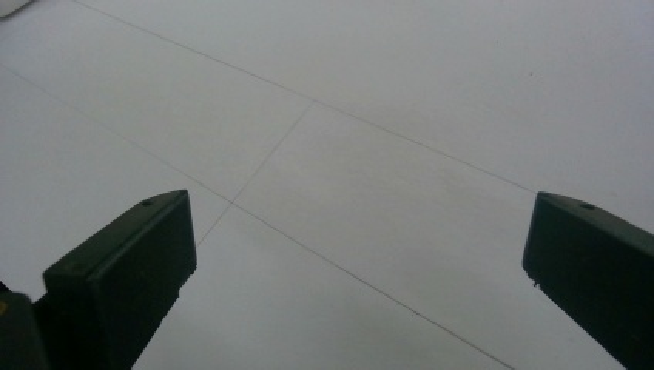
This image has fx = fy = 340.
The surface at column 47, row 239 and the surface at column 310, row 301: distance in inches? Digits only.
6.8
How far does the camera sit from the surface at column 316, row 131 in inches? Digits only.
8.9
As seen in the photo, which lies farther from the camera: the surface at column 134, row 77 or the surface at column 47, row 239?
surface at column 134, row 77
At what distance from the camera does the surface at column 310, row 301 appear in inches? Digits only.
7.0
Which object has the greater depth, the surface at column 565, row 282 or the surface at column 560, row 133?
surface at column 560, row 133
